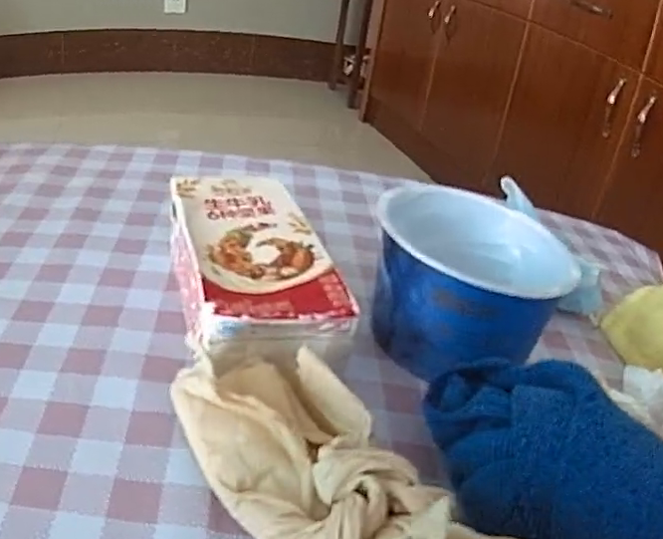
**Question:** What's farther from the viewpoint: point [137, 27] or point [539, 520]?
**Answer:** point [137, 27]

**Question:** Depth to point [551, 288], please. Answer in mm. Roughly is fine. Write numbers in words.
**Answer:** two hundred twenty-five millimetres

**Question:** Work out which of point [629, 123] and point [373, 95] is closer to the camera.
**Answer:** point [629, 123]

